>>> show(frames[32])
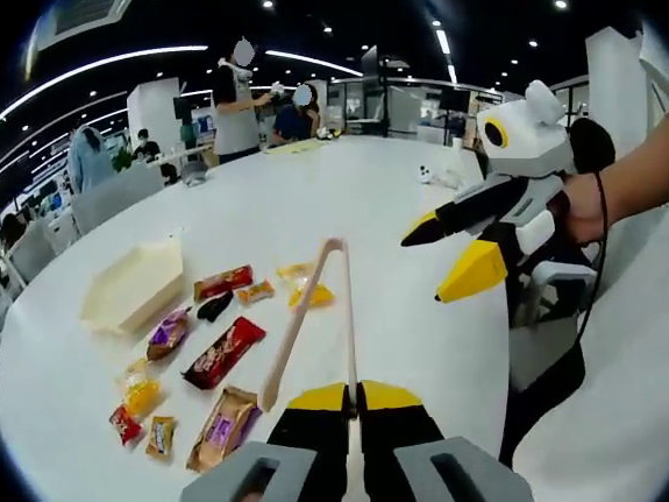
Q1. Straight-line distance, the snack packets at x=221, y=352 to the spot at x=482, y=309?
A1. My estimate is 28.5 centimeters.

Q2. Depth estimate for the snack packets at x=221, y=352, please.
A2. About 19.9 centimeters from the camera.

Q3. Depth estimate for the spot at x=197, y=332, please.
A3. The spot at x=197, y=332 sits about 23.4 centimeters away.

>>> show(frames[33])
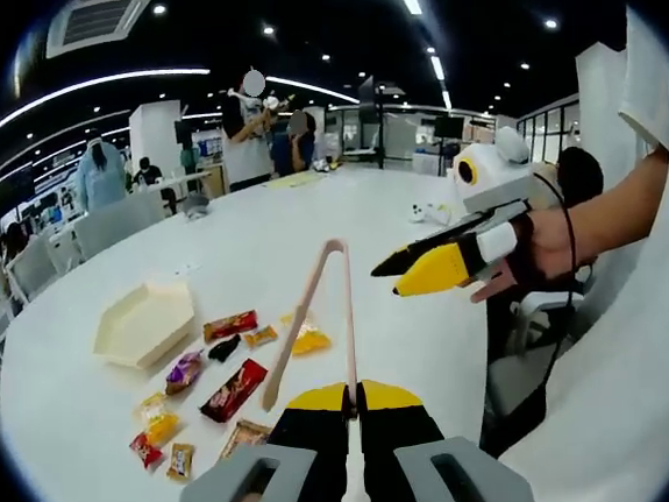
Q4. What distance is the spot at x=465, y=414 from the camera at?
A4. Depth: 19.0 centimeters.

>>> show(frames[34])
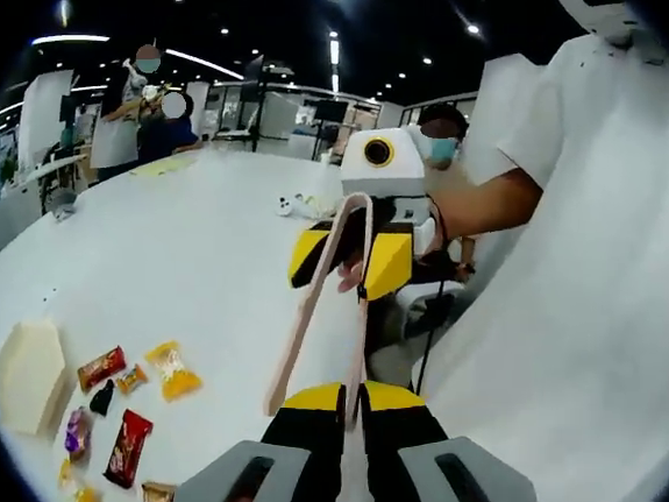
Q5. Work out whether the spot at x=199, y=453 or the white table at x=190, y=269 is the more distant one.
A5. The white table at x=190, y=269, by depth.

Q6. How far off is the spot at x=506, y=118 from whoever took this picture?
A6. I'd say 173.1 centimeters.

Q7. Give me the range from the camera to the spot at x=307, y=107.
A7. It's roughly 538.6 centimeters from the lens.

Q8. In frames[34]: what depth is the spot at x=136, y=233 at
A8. The camera is 45.7 centimeters from the spot at x=136, y=233.

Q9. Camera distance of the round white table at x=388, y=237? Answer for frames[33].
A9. It's about 61.0 centimeters away.

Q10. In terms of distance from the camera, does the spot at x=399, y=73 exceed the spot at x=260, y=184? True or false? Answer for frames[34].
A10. true

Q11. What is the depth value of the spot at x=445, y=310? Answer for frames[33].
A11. It's roughly 34.9 centimeters from the lens.

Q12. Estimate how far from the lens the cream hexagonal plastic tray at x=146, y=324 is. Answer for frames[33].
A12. Maybe 31.5 centimeters.

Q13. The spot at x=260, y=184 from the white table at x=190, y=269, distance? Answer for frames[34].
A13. Just about 61.5 centimeters.

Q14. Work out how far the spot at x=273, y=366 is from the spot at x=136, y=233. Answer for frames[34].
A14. Roughly 48.4 centimeters.

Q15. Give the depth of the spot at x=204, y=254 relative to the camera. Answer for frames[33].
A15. The depth is 55.9 centimeters.

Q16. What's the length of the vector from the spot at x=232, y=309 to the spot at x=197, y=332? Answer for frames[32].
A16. Around 5.1 centimeters, point to point.

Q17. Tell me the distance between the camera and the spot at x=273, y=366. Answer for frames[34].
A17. That's 27.7 centimeters.

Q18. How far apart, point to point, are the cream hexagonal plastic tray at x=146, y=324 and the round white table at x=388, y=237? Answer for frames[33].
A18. Roughly 56.5 centimeters in a straight line.

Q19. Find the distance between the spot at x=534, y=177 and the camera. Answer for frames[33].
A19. Depth: 16.6 centimeters.

